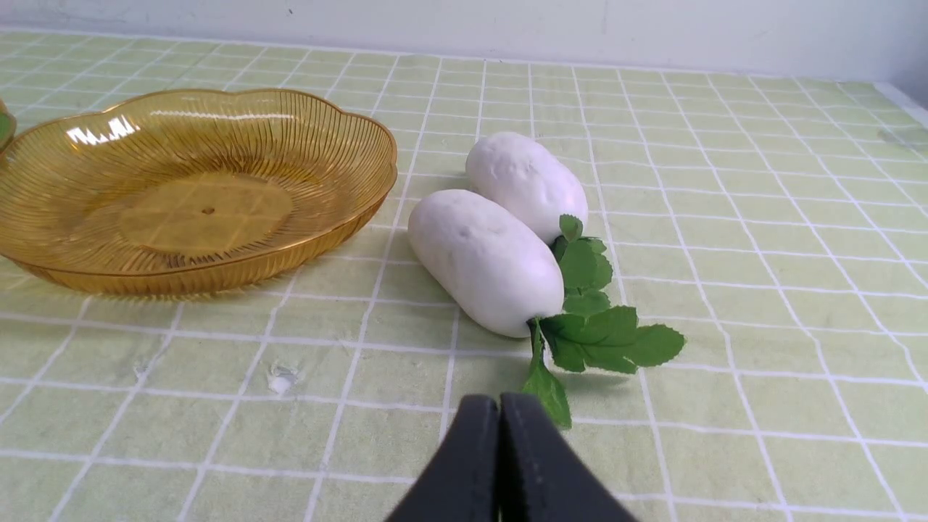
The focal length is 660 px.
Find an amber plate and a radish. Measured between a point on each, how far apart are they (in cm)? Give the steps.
Amber plate: pixel (182, 193), depth: about 45.2 cm
Radish: pixel (484, 256), depth: about 33.1 cm
Difference across the image: about 21.1 cm
Depth difference = 45.2 - 33.1 = 12.1 cm
Total distance = sqrt(difference across the image^2 + depth difference^2) = sqrt(21.1^2 + 12.1^2) = 24.3 cm
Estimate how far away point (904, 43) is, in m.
0.698
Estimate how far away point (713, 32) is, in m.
0.706
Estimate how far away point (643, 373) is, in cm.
33.1
